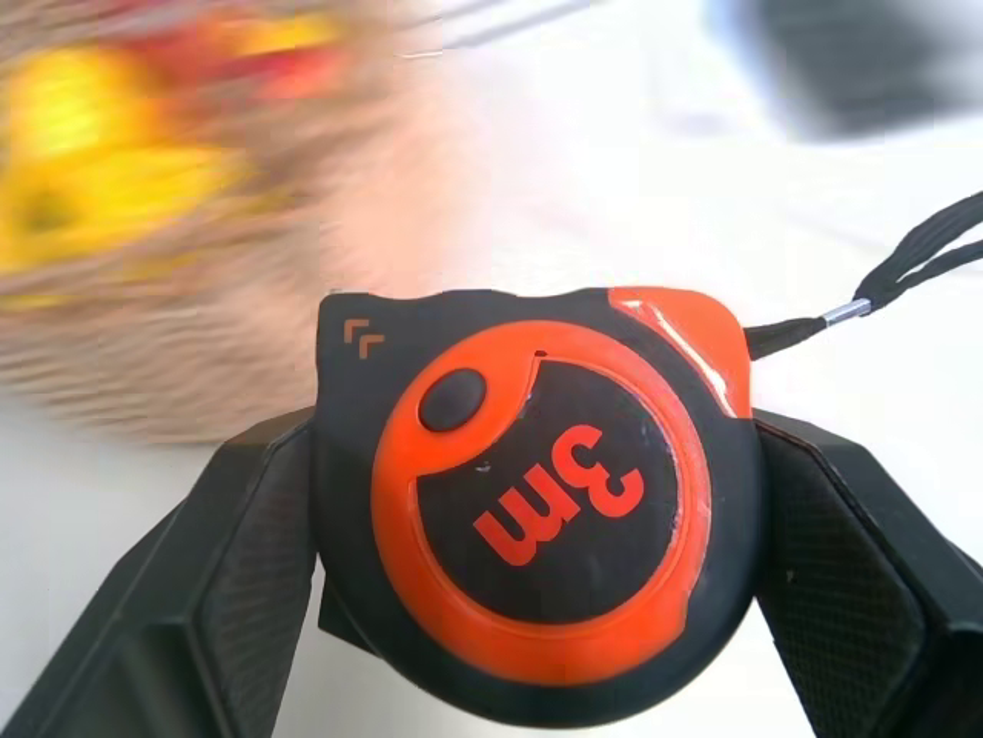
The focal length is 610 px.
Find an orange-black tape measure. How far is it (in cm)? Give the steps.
Position in the image: (538, 491)
Edge pixels: (314, 507), (762, 507)
Span in the image = 762 - 314 = 448 px
Physical span ≈ 5.9 cm
Distance = focal length · physical span / span in the image = 610 · 5.9 / 448 = 8.0 cm
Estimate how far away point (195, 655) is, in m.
0.057
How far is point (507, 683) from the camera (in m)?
0.070
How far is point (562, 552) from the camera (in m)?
0.071
